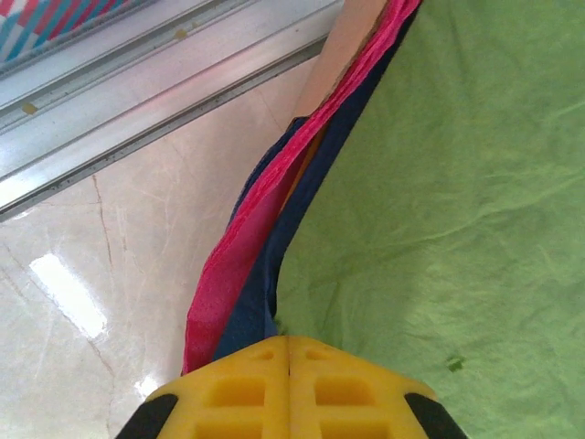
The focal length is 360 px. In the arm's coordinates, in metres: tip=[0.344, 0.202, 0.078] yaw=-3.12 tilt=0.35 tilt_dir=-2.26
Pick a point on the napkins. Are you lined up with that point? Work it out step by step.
Napkins: pixel (440, 211)
Where the gripper would land: (281, 337)
Gap right in the image ≈ 0.044 m
Gap up in the image ≈ 0.035 m
Image right, in the arm's axes = (cos(yaw), sin(yaw)) = (cos(-3.12), sin(-3.12)) = (-1.000, -0.022)
Image up, in the arm's axes = (-sin(yaw), cos(yaw)) = (0.022, -1.000)
Move = gap right · image right + gap up · image up = 0.044 · (-1.000, -0.022) + 0.035 · (0.022, -1.000) = (-0.043, -0.036) m
New position = tip + move = (0.344, 0.202) + (-0.043, -0.036) = (0.301, 0.166) m
Distance to move = √((-0.043)² + (-0.036)²) = 0.056 m
Lined up (within 0.02 m)? 0.056 ≥ 0.02, so no
